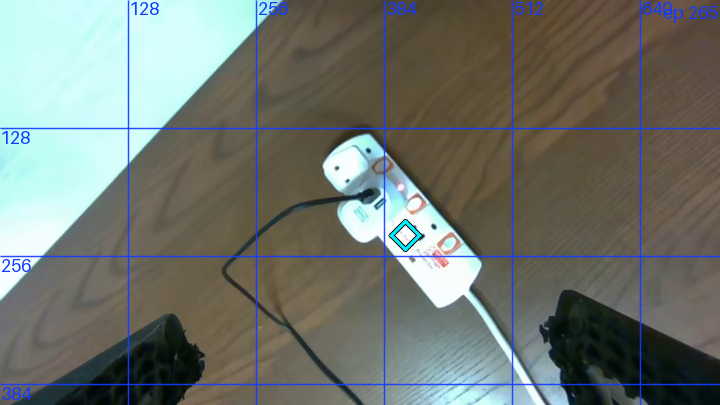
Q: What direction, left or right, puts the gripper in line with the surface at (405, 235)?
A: Right.
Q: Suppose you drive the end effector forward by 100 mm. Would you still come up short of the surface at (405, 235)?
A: Yep.
